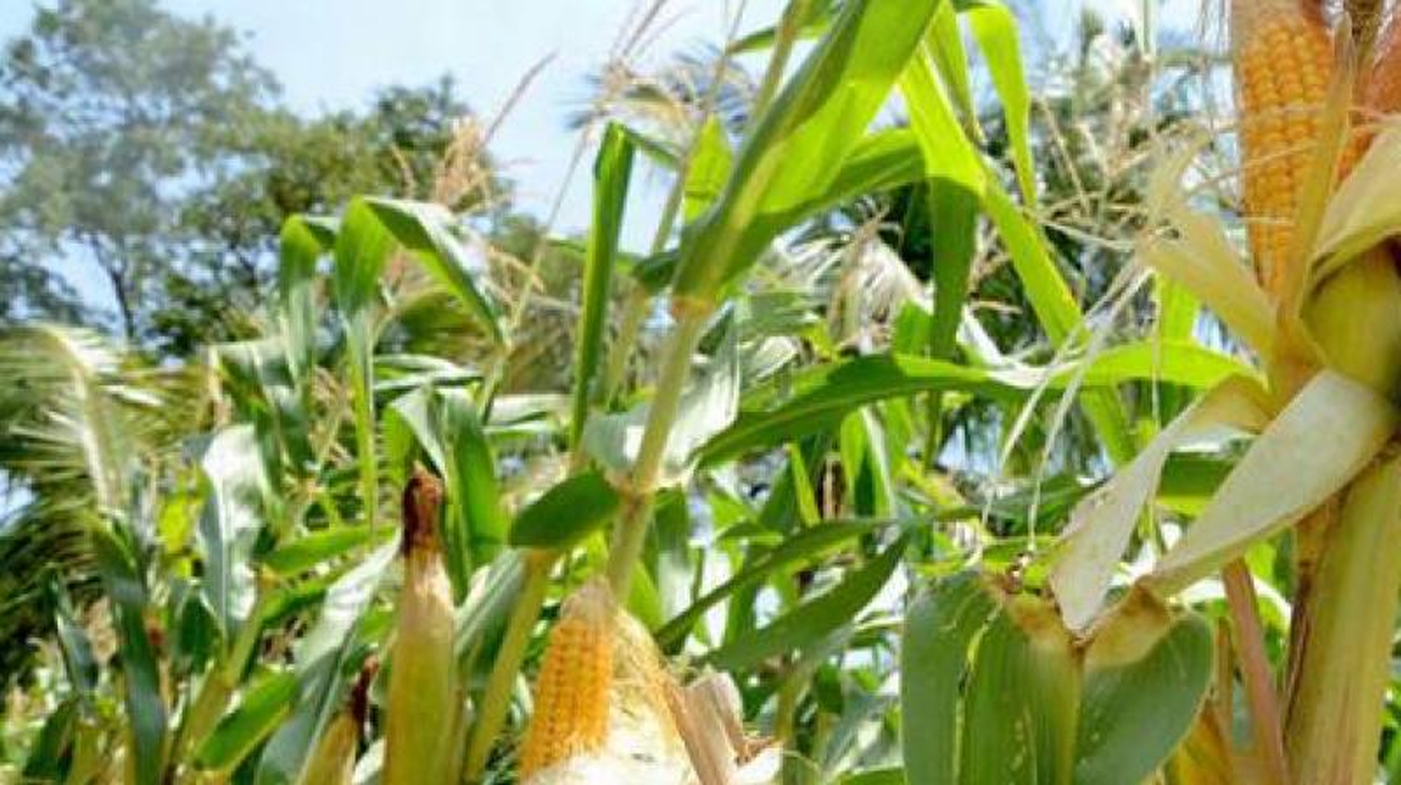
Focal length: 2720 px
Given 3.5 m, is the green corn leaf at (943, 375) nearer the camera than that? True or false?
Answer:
true
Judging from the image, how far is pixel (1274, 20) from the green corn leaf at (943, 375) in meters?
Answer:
0.43 m
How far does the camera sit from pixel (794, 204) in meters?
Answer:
1.77 m
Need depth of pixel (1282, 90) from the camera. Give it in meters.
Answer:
1.41 m
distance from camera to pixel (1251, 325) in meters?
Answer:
1.38 m
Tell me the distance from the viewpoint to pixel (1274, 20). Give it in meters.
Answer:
1.43 m
